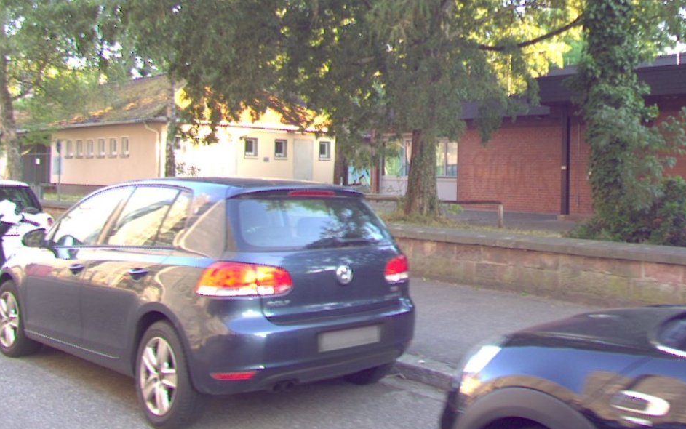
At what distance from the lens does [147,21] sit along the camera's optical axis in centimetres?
1023

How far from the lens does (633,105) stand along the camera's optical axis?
36.8ft

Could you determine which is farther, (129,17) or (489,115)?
(489,115)

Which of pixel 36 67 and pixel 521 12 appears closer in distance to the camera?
pixel 521 12

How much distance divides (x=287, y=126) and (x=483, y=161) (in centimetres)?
1166

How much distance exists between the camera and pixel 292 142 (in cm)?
3485

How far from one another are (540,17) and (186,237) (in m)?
18.3

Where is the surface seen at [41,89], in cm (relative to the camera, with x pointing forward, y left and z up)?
(2781, 1070, 444)

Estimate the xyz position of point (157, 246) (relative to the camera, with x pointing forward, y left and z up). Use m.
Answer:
(4.75, 1.12, -0.18)

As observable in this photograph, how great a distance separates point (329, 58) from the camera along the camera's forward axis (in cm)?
1408

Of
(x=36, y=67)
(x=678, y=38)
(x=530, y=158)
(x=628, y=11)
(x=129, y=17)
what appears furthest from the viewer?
(x=36, y=67)

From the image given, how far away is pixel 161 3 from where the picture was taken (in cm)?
1020

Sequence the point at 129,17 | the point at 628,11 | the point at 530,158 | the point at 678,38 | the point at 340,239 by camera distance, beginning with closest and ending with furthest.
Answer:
the point at 340,239
the point at 628,11
the point at 129,17
the point at 678,38
the point at 530,158

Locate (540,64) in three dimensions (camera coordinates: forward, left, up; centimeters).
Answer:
(2030, -574, 424)

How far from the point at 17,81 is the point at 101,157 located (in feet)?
28.8

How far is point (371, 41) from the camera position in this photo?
14.8 m

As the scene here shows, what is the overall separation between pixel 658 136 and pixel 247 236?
8042 mm

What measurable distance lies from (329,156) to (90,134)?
1111cm

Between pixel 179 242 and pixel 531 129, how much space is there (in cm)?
2084

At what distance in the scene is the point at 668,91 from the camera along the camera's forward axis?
1617 centimetres

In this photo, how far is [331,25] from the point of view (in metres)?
11.7

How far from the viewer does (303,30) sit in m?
12.6

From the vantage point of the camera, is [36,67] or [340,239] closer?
[340,239]
